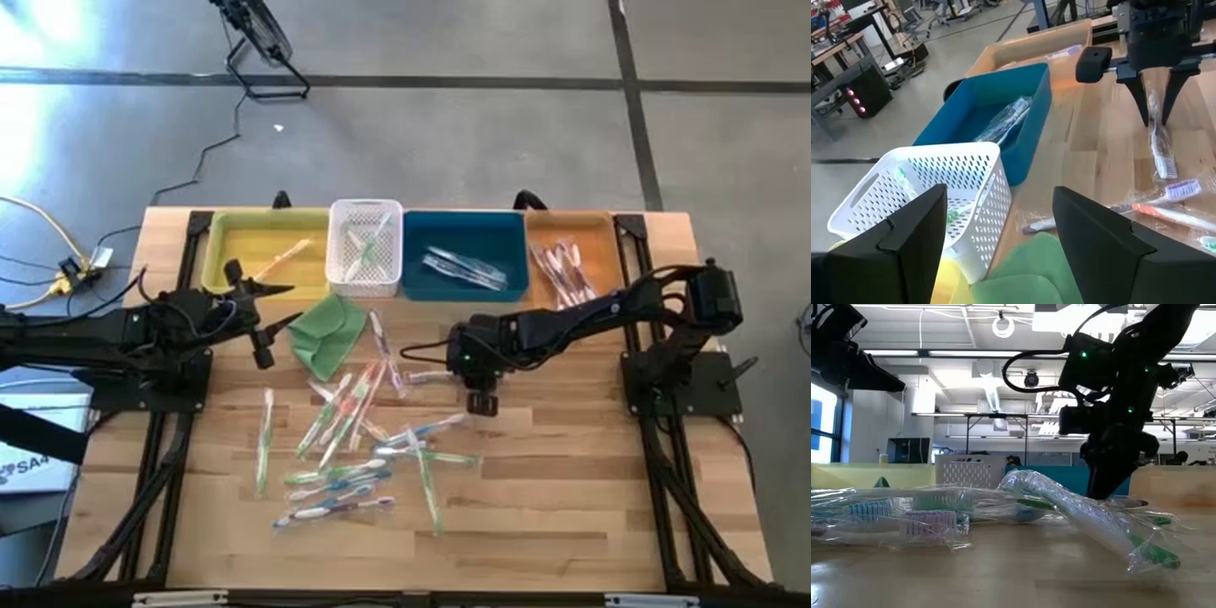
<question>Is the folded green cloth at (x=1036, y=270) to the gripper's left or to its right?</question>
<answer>I'm going with right.</answer>
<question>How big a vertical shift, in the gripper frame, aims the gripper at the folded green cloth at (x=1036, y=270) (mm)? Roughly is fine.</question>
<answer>A correction of 147 mm down.</answer>
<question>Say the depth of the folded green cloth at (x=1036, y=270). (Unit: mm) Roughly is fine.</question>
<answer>It's about 273 mm away.</answer>
